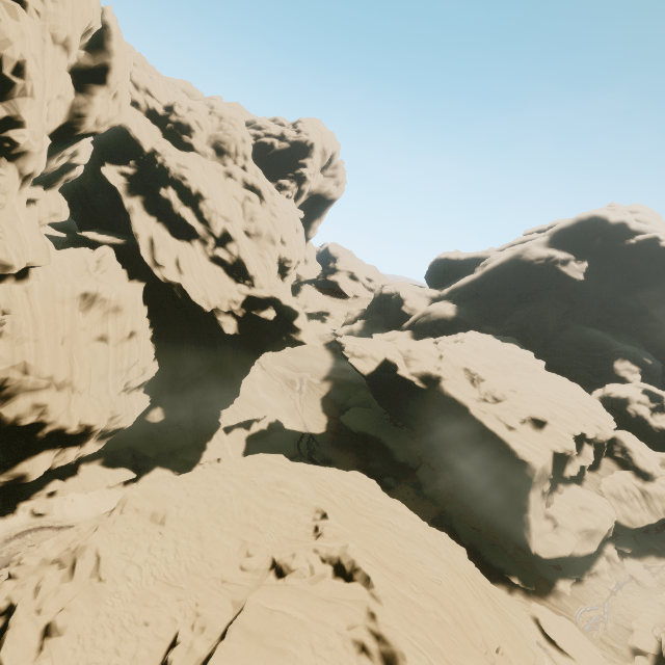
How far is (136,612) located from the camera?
15.0 meters

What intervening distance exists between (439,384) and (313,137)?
52.4m

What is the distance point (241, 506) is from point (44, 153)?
27.2 meters

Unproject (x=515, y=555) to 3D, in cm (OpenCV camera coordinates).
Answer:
(1820, 2212, 3300)

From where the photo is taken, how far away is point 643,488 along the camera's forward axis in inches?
1510

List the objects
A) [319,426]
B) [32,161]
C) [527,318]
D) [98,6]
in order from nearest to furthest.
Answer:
[32,161] < [98,6] < [319,426] < [527,318]

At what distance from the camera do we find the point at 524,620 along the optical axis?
24484mm

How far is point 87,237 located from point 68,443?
22634 mm

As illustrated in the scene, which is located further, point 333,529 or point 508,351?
point 508,351

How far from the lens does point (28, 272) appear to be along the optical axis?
2270 centimetres

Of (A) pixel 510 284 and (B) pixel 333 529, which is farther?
(A) pixel 510 284

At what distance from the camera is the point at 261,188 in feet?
157

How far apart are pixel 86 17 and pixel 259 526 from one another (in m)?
35.6

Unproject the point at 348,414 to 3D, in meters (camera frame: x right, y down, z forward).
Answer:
(2.69, 13.63, 55.56)

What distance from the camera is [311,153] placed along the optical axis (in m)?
65.2

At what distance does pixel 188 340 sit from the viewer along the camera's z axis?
38312mm

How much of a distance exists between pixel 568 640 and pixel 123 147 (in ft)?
223

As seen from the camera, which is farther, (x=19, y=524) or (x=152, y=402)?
(x=152, y=402)

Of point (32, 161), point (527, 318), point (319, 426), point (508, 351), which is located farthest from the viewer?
point (527, 318)

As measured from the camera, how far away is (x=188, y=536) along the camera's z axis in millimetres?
19266

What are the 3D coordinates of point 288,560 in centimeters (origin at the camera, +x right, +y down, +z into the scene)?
(-219, 1131, 1648)

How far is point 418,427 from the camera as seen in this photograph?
4750 centimetres

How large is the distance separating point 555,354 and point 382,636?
61.6 meters
